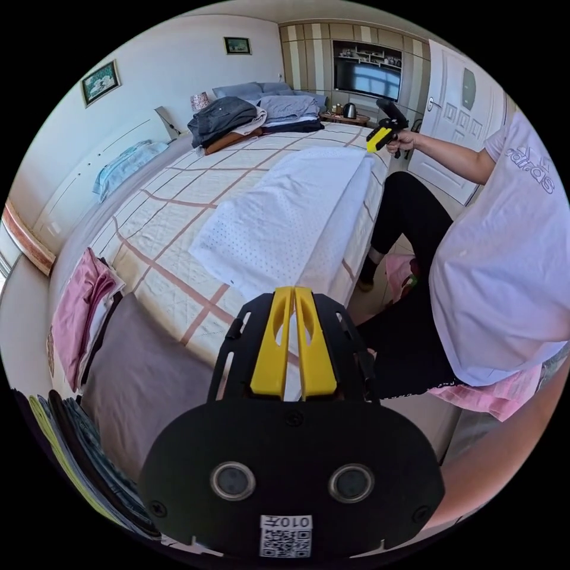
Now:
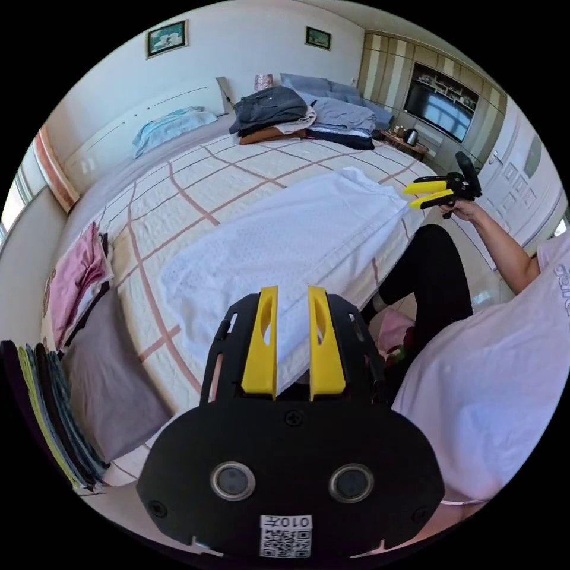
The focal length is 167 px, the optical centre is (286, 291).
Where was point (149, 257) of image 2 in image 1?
[161, 255]
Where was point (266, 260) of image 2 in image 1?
[284, 211]
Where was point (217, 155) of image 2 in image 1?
[189, 168]
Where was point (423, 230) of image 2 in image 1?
[389, 178]
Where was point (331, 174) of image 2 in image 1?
[300, 152]
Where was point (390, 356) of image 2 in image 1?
[406, 286]
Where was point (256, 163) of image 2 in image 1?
[231, 162]
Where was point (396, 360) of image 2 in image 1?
[412, 285]
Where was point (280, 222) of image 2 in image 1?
[282, 186]
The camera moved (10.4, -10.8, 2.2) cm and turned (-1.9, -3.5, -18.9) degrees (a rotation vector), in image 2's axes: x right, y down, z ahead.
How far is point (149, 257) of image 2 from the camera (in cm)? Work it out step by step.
Match in image 1: (161, 255)
Lens distortion: too large to triangulate
Estimated depth ≈ 33.1 cm
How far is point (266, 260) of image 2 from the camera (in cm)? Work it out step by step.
Match in image 1: (284, 211)
Lens distortion: small
Corrected for the turn = (284, 211) rotated by (1.9, 3.5, 18.9) degrees = (322, 209)
Parallax in x = 322 - 266 = 56 px
Pixels from centre = 322 - 286 = 36 px
Depth = (focal length × move right - pixels from centre × move ahead) / parallax = (167 × 10.4 - 36 × 2.2) / 56 = (1736.8 - 79.2) / 56 = 1657.6 / 56 = 29.6 cm
